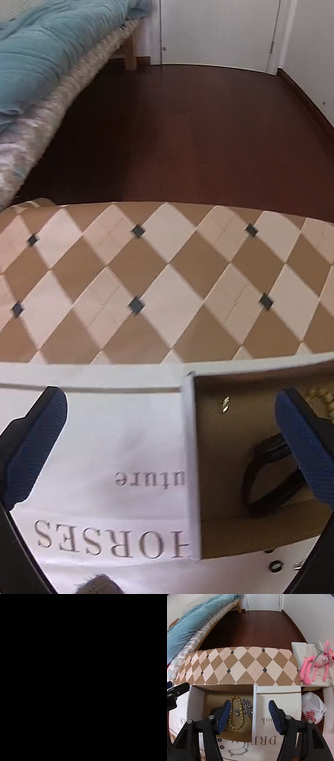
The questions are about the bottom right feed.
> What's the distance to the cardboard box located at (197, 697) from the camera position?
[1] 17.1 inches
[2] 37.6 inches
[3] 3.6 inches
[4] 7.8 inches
4
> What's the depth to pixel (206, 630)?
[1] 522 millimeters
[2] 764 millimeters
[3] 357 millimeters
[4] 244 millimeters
1
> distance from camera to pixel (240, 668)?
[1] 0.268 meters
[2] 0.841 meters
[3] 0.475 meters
1
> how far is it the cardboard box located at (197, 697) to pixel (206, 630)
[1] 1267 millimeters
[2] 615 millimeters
2
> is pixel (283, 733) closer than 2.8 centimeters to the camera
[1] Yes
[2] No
2
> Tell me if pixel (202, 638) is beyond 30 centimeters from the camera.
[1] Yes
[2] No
1
